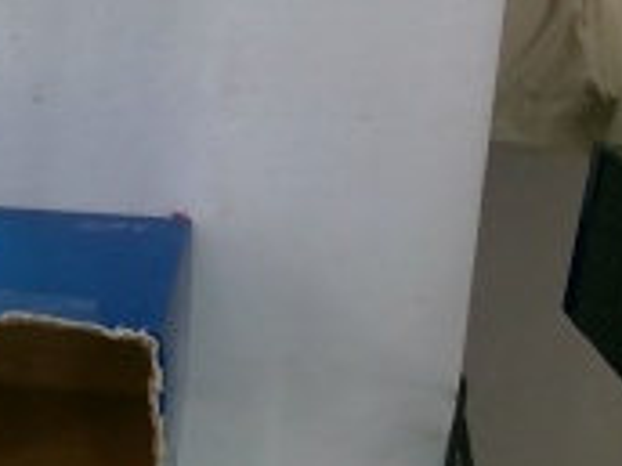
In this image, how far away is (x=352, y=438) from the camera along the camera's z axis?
0.410 m

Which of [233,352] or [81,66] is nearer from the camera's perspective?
[81,66]

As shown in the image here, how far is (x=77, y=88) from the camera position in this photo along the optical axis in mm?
362

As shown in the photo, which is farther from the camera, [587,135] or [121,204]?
[587,135]

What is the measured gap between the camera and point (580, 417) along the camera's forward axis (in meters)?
1.113

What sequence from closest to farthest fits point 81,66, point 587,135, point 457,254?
point 81,66
point 457,254
point 587,135

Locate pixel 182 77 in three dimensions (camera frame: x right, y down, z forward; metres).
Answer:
(-0.061, -0.074, 0.366)

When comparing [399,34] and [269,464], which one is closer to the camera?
[399,34]

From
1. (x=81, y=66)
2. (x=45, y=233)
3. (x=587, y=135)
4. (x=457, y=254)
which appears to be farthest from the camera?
(x=587, y=135)

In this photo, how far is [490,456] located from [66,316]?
972 millimetres

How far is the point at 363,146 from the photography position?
1.248ft

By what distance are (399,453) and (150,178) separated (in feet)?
0.611

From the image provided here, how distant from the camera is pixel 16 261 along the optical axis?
278 mm

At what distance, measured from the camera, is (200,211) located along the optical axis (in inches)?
14.97

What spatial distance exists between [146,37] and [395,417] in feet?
0.735

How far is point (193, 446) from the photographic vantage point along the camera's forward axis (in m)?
0.404

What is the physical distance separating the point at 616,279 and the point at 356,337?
11.59 inches

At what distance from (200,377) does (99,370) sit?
52 millimetres

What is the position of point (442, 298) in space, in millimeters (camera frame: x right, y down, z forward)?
(62, 31, 399)

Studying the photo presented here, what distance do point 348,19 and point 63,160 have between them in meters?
0.152

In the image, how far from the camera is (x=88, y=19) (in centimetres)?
35.6

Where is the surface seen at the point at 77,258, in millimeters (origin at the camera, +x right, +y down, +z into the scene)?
(-90, 10, 296)

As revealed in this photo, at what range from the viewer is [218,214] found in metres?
0.381
